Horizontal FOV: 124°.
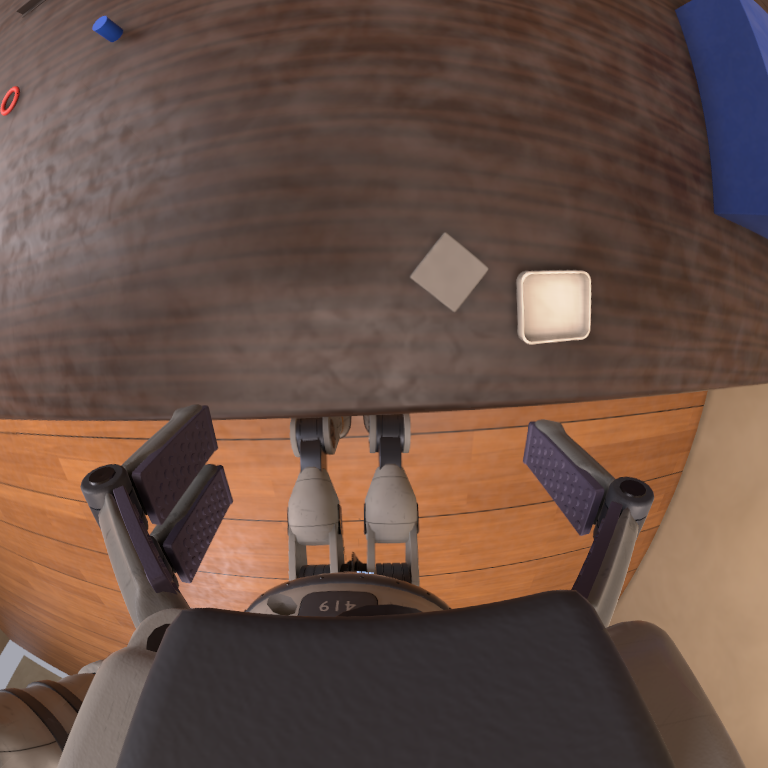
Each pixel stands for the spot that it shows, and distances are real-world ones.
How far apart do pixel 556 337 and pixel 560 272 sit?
6.2cm

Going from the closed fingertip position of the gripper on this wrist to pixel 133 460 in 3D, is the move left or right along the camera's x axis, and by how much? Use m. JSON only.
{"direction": "left", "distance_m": 0.067}

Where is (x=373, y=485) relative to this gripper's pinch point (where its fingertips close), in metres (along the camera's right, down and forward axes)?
(-0.017, 0.174, 0.547)

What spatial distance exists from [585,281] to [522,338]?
0.087m

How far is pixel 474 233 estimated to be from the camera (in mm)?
277

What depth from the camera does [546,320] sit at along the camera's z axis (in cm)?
30.3

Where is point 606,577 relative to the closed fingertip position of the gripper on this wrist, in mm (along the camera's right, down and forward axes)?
(51, 15, -74)

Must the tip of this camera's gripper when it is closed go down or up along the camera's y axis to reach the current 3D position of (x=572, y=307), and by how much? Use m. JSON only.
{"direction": "up", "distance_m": 0.099}

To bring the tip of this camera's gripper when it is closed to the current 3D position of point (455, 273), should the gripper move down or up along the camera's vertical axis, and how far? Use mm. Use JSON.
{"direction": "up", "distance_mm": 118}

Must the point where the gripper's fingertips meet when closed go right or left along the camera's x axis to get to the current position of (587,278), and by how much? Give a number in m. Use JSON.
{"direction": "right", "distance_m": 0.192}

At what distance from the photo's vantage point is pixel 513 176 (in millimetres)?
259

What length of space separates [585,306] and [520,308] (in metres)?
0.073

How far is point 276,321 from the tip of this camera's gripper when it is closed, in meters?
0.205

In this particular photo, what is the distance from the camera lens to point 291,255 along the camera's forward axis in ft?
0.910

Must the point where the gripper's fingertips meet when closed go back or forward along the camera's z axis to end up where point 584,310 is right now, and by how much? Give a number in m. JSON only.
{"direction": "forward", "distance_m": 0.166}

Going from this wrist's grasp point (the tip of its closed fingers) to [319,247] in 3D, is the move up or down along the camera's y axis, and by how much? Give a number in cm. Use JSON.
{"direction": "up", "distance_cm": 13.9}

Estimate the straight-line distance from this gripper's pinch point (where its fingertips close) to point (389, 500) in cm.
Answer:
54.1

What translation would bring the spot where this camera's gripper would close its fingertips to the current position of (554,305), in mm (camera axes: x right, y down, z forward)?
(163, -99, 168)

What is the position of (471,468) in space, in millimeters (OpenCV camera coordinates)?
(331, 319, 1284)

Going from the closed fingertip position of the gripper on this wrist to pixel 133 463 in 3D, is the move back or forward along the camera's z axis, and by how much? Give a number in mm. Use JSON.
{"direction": "back", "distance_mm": 50}
